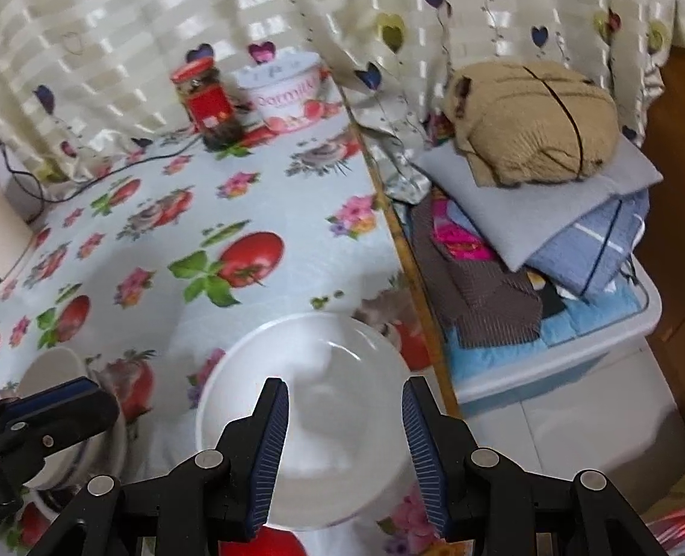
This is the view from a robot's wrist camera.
Question: Do you think the surface at <244, 366> or the surface at <88, 211> is closer to the camera? Tell me briefly.
Answer: The surface at <244, 366>, by the look of it.

Question: I need to know: is the surface at <575, 436> over 1.3 meters from the camera?
Answer: no

Question: Does the gap between the lens and the surface at <368, 123> exceed 0.4 meters?
Answer: yes

Question: How far into the scene is the surface at <595, 321>, counting from the camera? I need it in m. Tell me briefly.
Answer: Its depth is about 0.510 meters.

Question: Is the camera closer to the surface at <350, 293> than to the surface at <566, 244>?
Answer: yes

Question: Straight-line distance, the surface at <350, 293> to the surface at <566, 244>? I need it in m. Tell me briefly.
Answer: 0.399 meters or so.

Question: How far apart are the surface at <595, 321> and the surface at <88, 211> in real space, point to point? I need it in m. Tell me briefly.
Answer: Roughly 0.882 meters.

